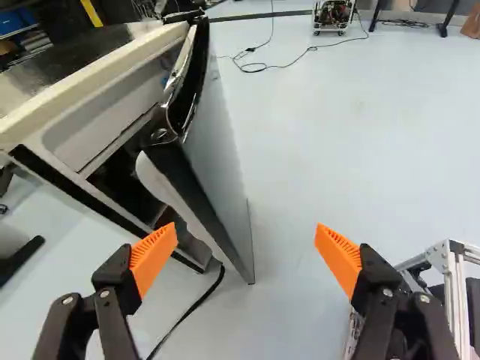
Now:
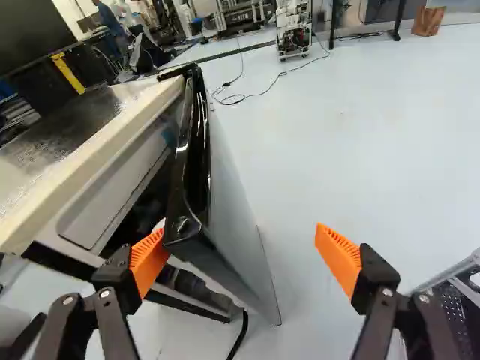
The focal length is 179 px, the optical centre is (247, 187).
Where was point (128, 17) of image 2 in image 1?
out of view
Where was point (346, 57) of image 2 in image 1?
[384, 43]
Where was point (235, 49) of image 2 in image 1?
[268, 12]
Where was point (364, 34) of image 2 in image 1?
[410, 22]
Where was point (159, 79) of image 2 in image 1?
[164, 22]
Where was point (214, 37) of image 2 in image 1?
out of view
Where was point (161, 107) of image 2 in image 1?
[160, 49]
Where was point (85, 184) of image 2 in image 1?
[72, 107]
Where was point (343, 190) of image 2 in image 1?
[338, 180]
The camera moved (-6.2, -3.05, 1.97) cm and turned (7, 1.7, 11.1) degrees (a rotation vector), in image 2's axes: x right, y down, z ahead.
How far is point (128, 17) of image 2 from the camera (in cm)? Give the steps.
Match in image 1: out of view, so can't triangulate
Estimated depth ~ 434.9 cm
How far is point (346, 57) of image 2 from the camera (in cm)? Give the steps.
Match in image 1: (384, 43)
Lens distortion: too large to triangulate
Estimated depth ~ 238.2 cm
